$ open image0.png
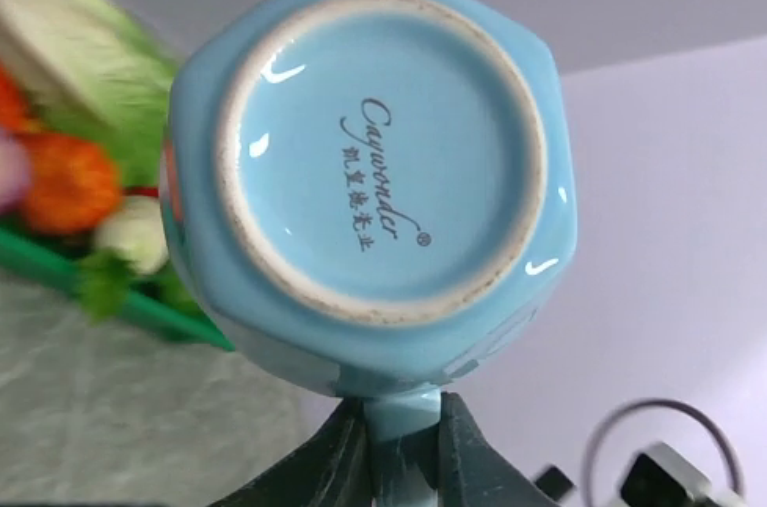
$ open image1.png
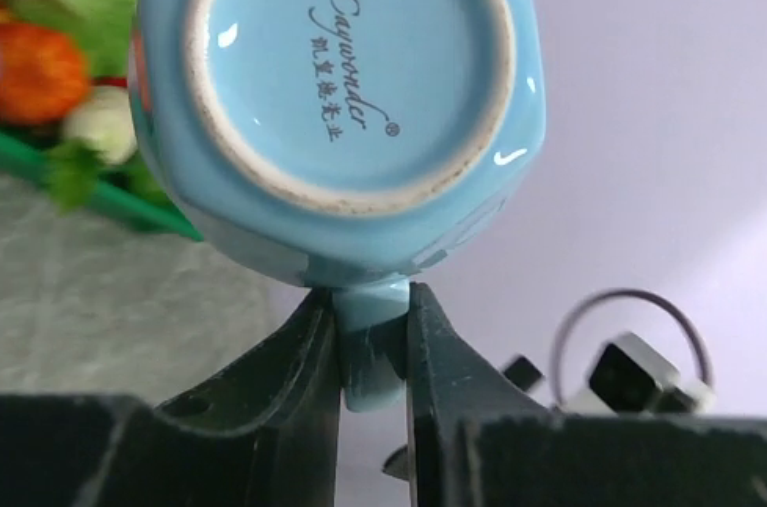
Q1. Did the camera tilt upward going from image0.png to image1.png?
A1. no

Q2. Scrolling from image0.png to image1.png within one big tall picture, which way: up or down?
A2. down

